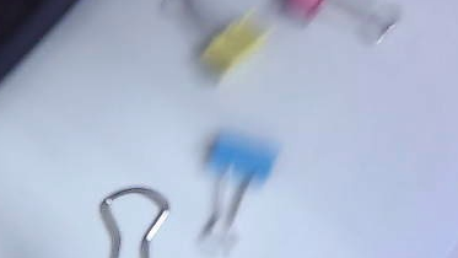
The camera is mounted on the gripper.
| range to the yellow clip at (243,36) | 24 cm |
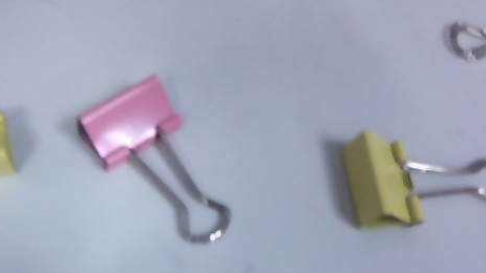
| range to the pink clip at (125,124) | 12 cm |
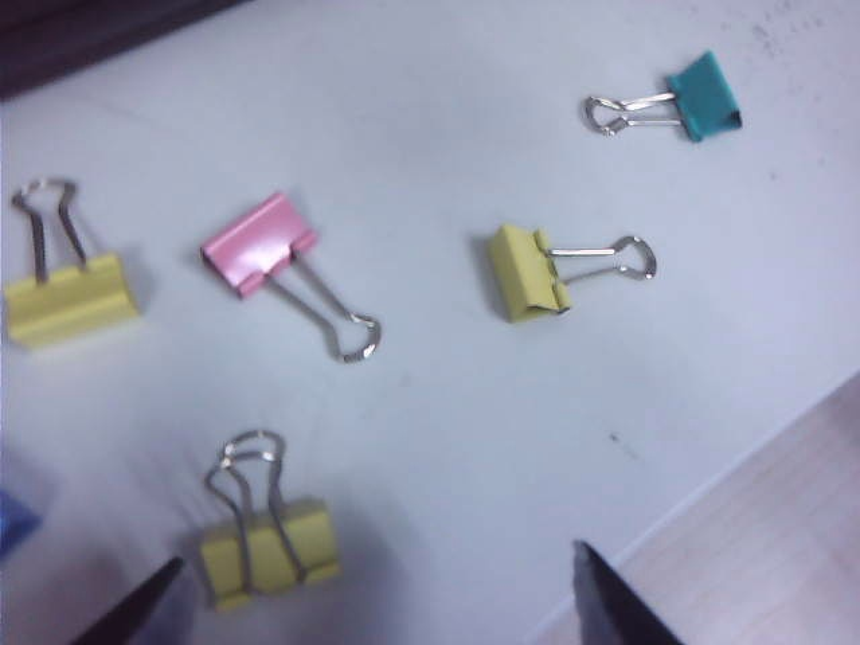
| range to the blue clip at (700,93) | 20 cm |
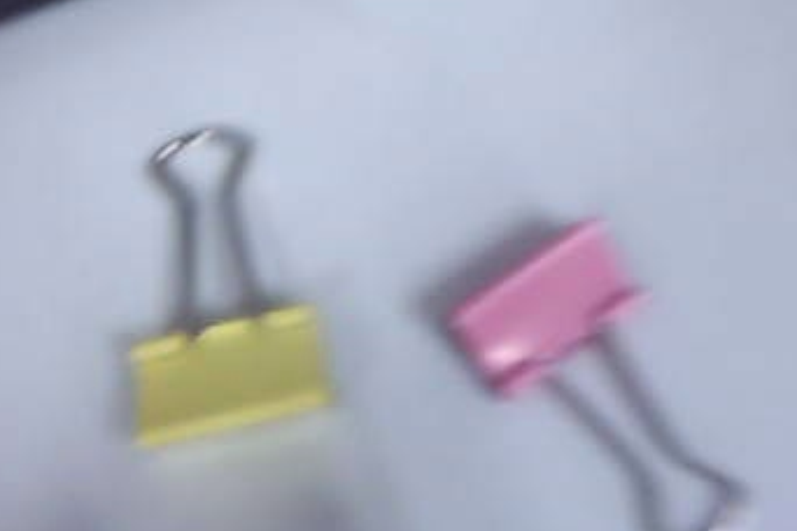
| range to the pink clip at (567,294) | 15 cm |
